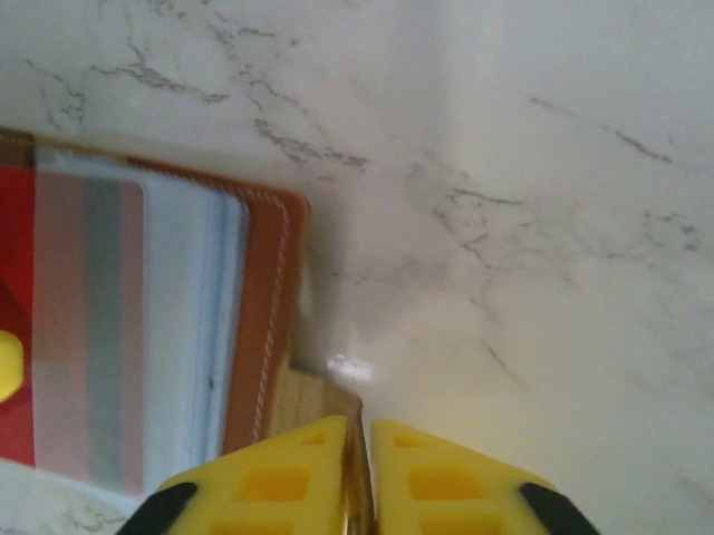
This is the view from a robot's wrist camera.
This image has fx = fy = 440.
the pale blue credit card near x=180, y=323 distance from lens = 111 mm
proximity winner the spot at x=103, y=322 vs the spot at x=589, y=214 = the spot at x=589, y=214
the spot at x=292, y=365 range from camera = 108 mm
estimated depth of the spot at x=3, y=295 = 126 mm
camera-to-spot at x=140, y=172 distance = 109 mm
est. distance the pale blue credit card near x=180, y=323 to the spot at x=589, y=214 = 95 mm
